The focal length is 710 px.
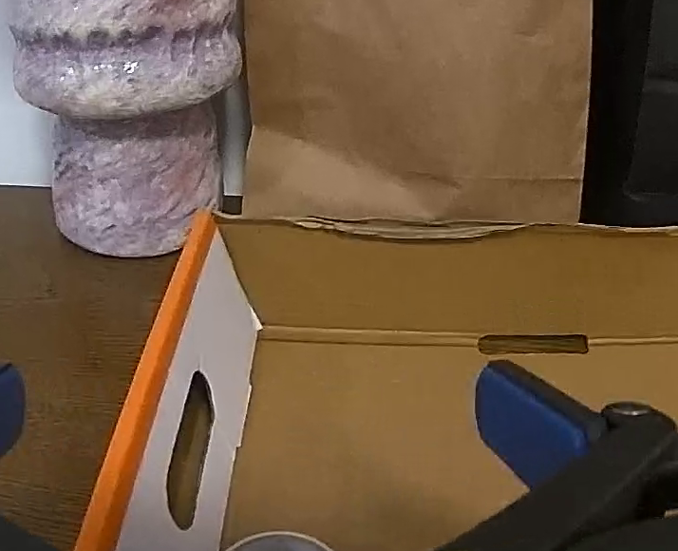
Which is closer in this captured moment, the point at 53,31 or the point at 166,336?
the point at 166,336

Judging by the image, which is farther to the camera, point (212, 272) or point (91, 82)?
point (91, 82)

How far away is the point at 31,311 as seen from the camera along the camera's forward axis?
0.360m

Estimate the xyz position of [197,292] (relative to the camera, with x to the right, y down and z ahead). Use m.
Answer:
(-0.054, 0.007, 0.270)

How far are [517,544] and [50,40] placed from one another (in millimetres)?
338

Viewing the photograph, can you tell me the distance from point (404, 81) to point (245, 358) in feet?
0.589

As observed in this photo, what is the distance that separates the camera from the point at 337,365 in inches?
13.19

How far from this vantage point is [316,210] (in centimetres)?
42.3

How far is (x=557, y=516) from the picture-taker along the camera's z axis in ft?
0.248

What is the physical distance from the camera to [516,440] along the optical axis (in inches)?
4.97

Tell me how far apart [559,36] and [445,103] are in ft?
0.252

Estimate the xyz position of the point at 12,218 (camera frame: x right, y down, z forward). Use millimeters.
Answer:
(-219, -35, 442)

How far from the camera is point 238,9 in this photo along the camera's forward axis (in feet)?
1.316

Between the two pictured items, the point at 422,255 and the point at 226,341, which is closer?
the point at 226,341

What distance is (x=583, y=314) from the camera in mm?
344

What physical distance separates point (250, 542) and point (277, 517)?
0.030m

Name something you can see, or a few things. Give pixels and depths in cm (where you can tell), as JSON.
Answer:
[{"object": "tape roll", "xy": [275, 548]}, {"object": "open cardboard box", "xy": [445, 280], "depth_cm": 33.3}, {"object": "brown paper bag", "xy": [413, 13], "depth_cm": 36.9}, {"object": "purple vase", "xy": [119, 53], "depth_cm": 33.1}]

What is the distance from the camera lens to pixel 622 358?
1.124 ft
